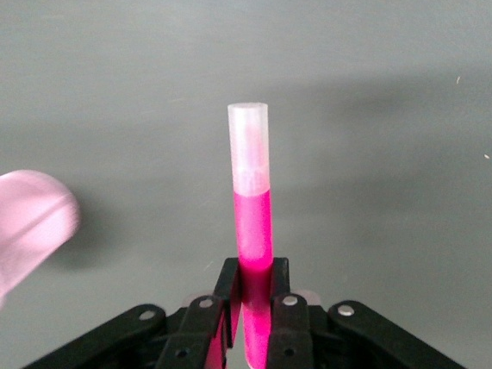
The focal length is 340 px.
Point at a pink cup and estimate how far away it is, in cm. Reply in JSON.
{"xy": [30, 222], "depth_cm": 27.3}
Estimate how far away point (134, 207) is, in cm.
30.4
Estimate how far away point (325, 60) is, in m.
0.259
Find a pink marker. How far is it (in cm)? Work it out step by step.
Location: (253, 222)
Edges: (236, 236), (272, 235)
Size in pixels = √((272 − 236)² + (236 − 235)²) = 36 px
True size ≈ 1.5 cm
Distance = focal length × true size / size in pixels = 340 × 1.5 / 36 = 14.2 cm
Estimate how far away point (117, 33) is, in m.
0.253
